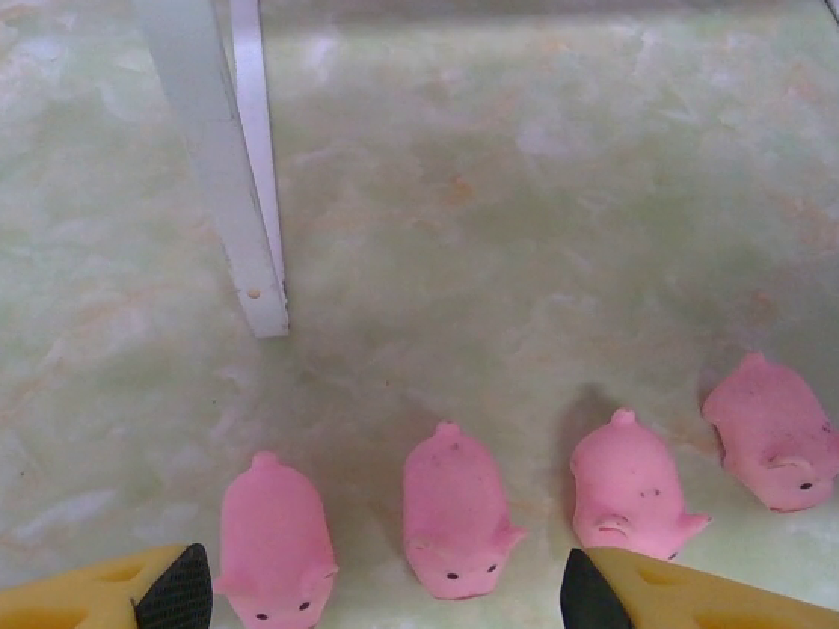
**If someone behind the camera can't find the pink-topped toy at column 785, row 451, should I say check to the right or left of the white shelf leg at column 178, row 20?**
Right.

**For the white shelf leg at column 178, row 20 to come early in a sideways sweep across the picture, which side should the sweep start on, left or right?**
Left.

**A rope from the camera is just long enough to reach the white shelf leg at column 178, row 20. Would it reach the pink-topped toy at column 785, row 451 too?**
No.

**For a time-of-flight sensor at the lens, would the pink-topped toy at column 785, row 451 or the white shelf leg at column 178, row 20 return its echo later? Answer the white shelf leg at column 178, row 20 or the pink-topped toy at column 785, row 451.**
The pink-topped toy.

**To centre the pink-topped toy at column 785, row 451 in the photo, should the camera be panned left or right?**
Right.

